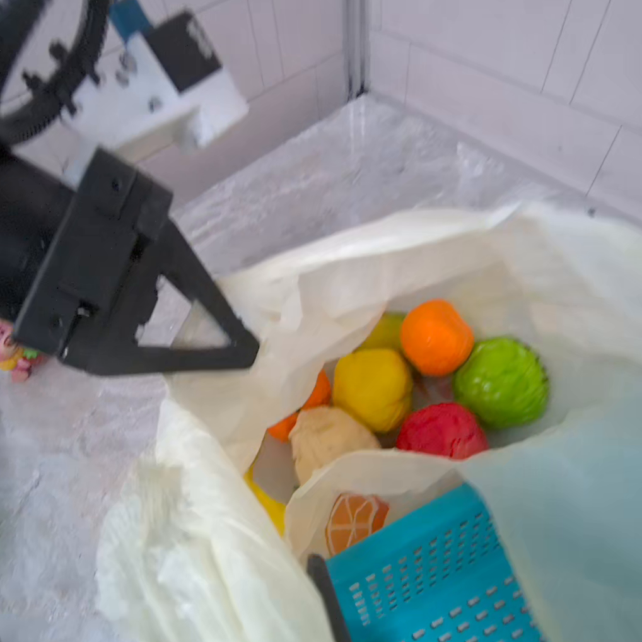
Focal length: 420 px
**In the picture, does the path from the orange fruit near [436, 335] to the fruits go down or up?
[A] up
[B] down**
[B] down

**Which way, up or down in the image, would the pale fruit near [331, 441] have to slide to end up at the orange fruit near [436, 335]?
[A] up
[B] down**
[A] up

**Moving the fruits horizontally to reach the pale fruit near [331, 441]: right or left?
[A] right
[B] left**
[B] left

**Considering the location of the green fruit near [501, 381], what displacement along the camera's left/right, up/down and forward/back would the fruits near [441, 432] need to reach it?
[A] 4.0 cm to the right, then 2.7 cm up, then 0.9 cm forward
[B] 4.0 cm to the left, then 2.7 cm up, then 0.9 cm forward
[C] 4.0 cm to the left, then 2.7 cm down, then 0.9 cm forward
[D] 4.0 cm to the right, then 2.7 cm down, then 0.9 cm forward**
[A] 4.0 cm to the right, then 2.7 cm up, then 0.9 cm forward

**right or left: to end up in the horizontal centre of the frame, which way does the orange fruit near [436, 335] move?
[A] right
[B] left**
[B] left

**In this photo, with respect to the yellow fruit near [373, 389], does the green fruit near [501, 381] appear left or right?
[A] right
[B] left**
[A] right

